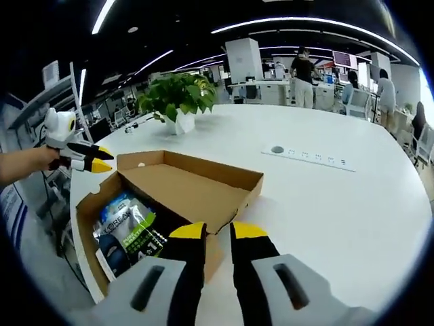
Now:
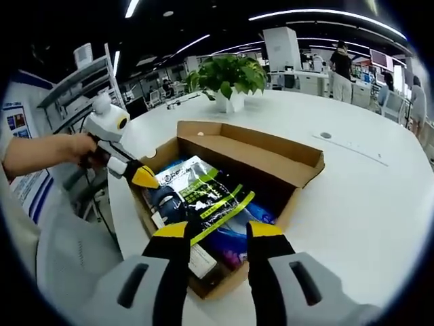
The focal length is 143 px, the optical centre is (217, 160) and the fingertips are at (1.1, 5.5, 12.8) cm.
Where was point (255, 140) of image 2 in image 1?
[197, 168]
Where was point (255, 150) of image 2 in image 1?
[196, 180]
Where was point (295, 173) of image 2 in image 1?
[224, 207]
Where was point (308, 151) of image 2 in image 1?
[249, 176]
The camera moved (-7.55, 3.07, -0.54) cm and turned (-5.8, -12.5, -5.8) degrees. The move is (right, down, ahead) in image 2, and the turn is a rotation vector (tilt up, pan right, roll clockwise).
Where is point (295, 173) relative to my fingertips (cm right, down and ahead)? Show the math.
Match in image 1: (224, 207)
Lens distortion: too large to triangulate
Depth ≈ 19.2 cm
Right of the camera ≈ 11.6 cm
Down from the camera ≈ 1.9 cm
Offset = (right, down, depth) - fingertips = (11.6, 1.9, 19.2) - (1.1, 5.5, 12.8) = (10.5, -3.6, 6.4) cm
Between the fingers? no
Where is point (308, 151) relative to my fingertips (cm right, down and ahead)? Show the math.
Match in image 1: (249, 176)
Lens distortion: too large to triangulate
Depth ≈ 25.3 cm
Right of the camera ≈ 18.9 cm
Down from the camera ≈ -1.8 cm
Offset = (right, down, depth) - fingertips = (18.9, -1.8, 25.3) - (1.1, 5.5, 12.8) = (17.8, -7.3, 12.5) cm
Between the fingers? no
